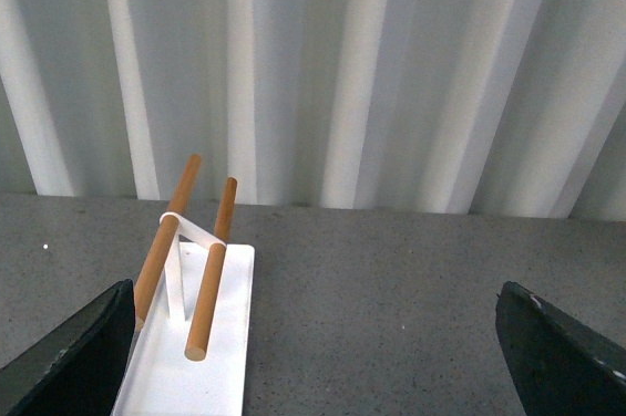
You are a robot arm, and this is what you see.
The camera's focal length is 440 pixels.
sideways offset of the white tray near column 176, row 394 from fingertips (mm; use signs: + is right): -93
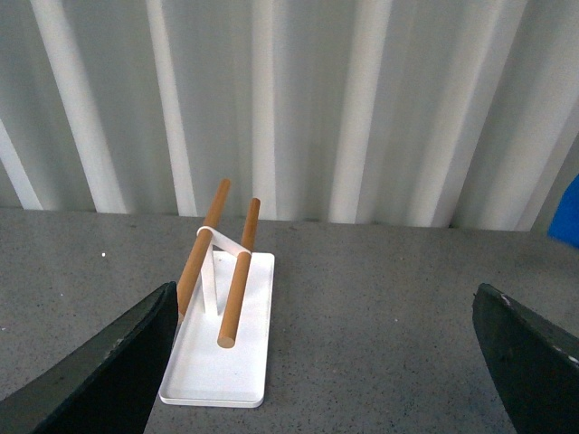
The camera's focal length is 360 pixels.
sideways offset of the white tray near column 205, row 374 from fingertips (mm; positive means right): -100
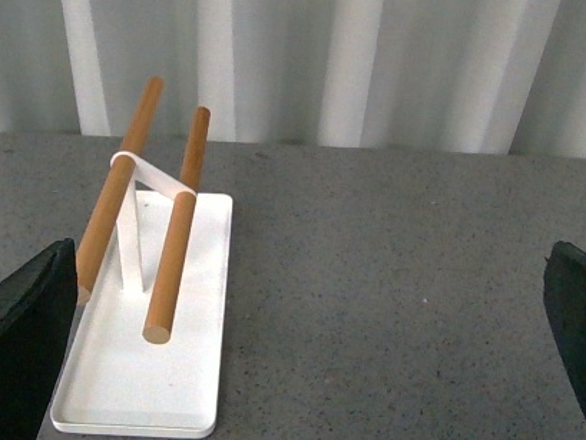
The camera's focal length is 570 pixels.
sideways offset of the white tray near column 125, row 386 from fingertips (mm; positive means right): -98
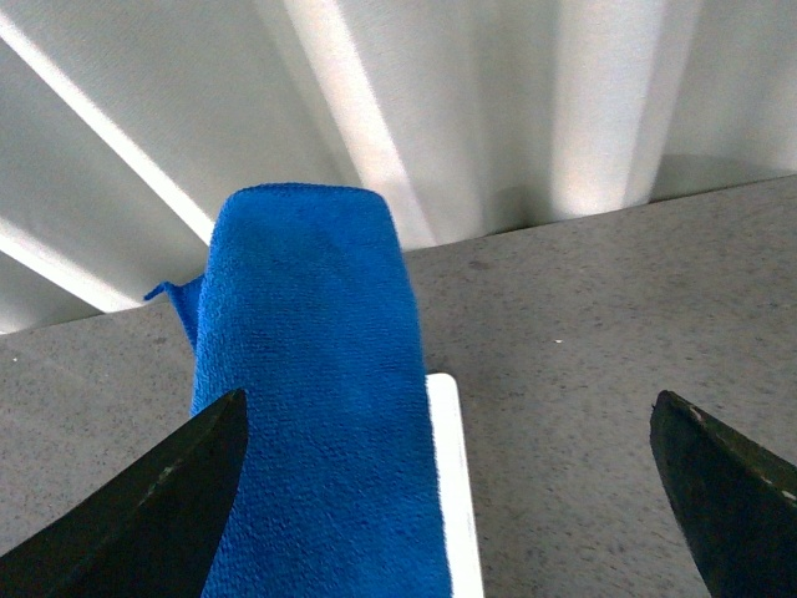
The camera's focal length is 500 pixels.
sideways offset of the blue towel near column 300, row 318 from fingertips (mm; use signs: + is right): -50
